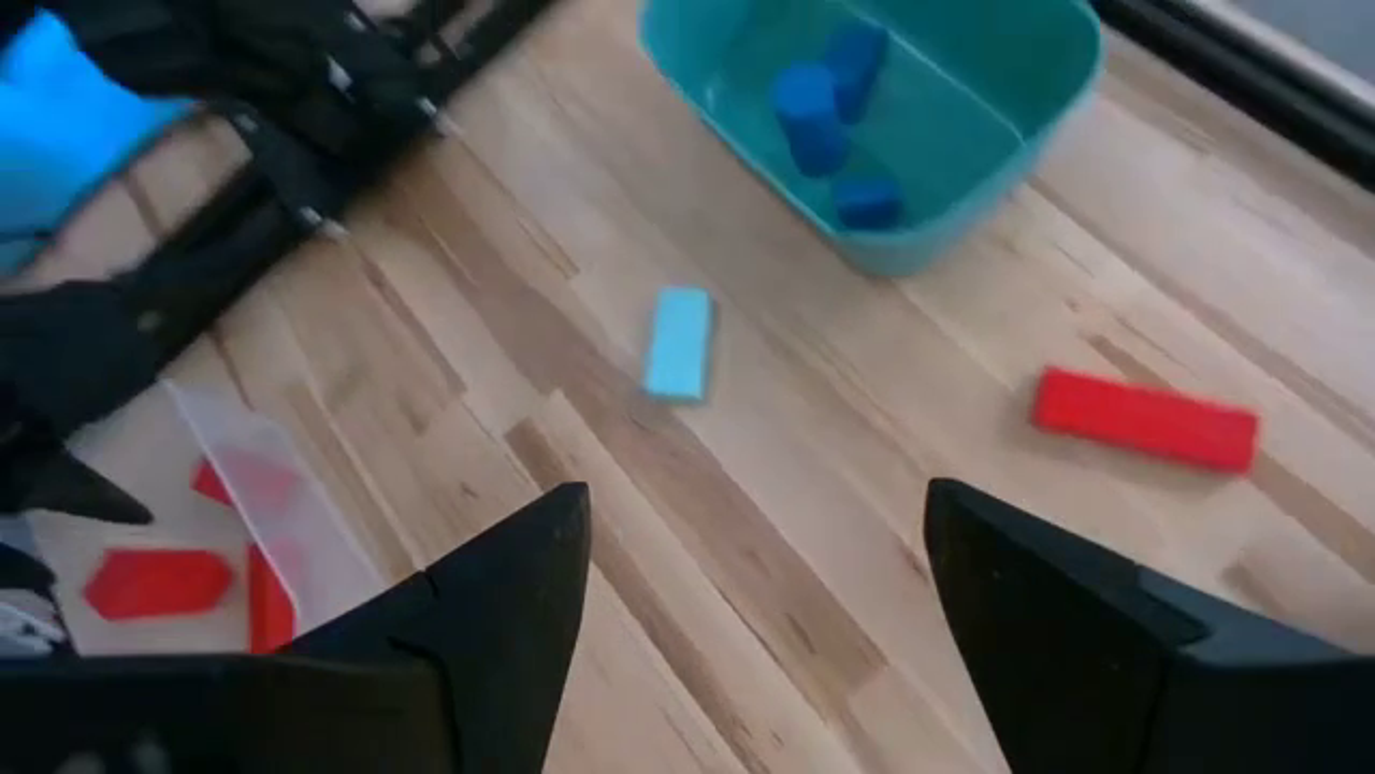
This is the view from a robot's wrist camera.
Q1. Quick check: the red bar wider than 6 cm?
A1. no

